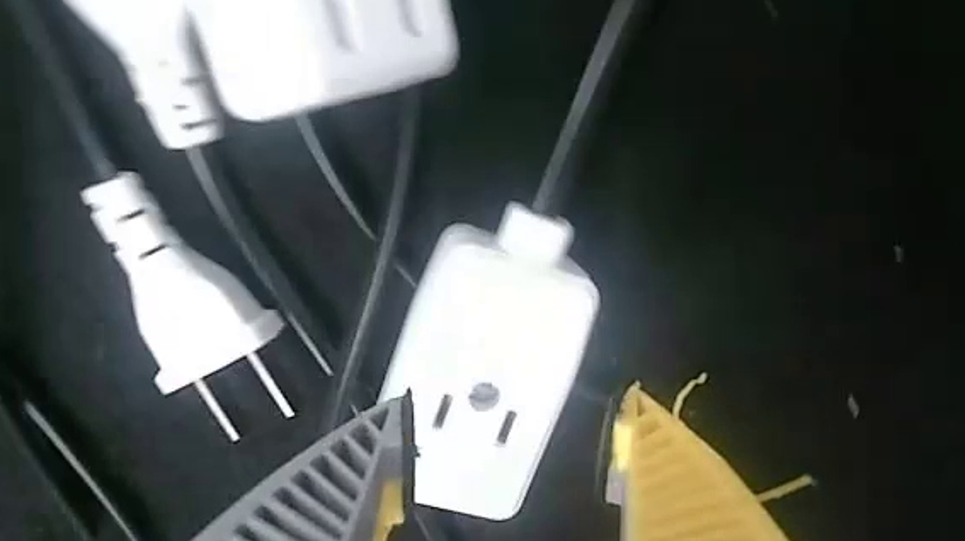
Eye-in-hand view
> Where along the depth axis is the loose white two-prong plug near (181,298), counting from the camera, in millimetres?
Roughly 139 millimetres from the viewpoint.
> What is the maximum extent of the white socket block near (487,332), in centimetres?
My estimate is 5.6 centimetres.
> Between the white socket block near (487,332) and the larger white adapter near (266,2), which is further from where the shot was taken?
That's the white socket block.
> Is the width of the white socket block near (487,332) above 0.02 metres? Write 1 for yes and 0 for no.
1
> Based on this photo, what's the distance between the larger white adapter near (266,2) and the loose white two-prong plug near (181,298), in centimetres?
It's about 6.2 centimetres.
